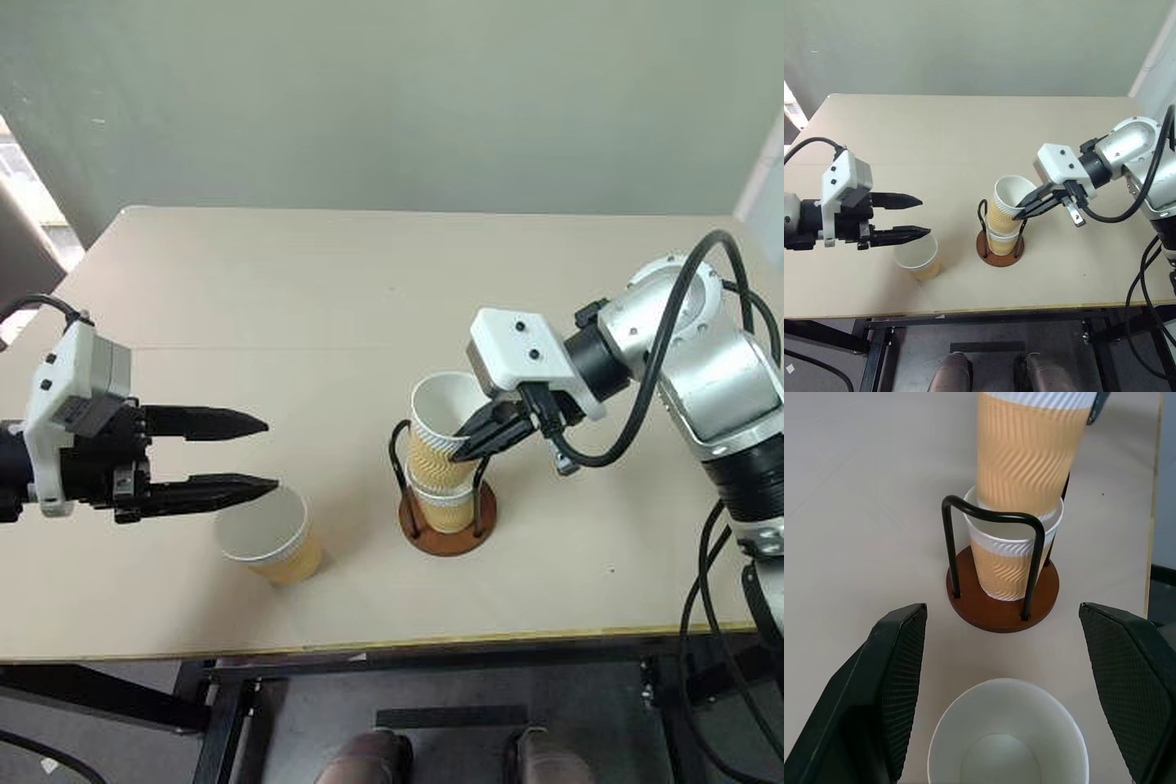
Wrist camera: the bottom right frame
How far into the scene is the bottom cup @ <1012, 565>, counting from the camera, in cm? Answer in a sentence.
That's 23.5 cm.
Estimate the distance that separates the bottom cup @ <1012, 565> and the spot at <1013, 735>. I need it in cm. Tell me briefly.
~11.8 cm
What's the 3D distance the spot at <1021, 544> to the spot at <789, 506>, in cm? Tell me briefly.
30.7 cm or so.
What's the camera depth reading for the spot at <1013, 735>, in cm? Tell me briefly.
21.8 cm, roughly.
Looking at this photo, what's the depth of the spot at <872, 559>, in cm? Answer in a sentence.
The depth is 32.4 cm.
Tell which is farther away: the spot at <990, 724> or the spot at <789, 506>. Tell me briefly.
Looks like the spot at <789, 506>.
Is distance camera to the spot at <991, 763> smaller than 30 cm?
Yep.
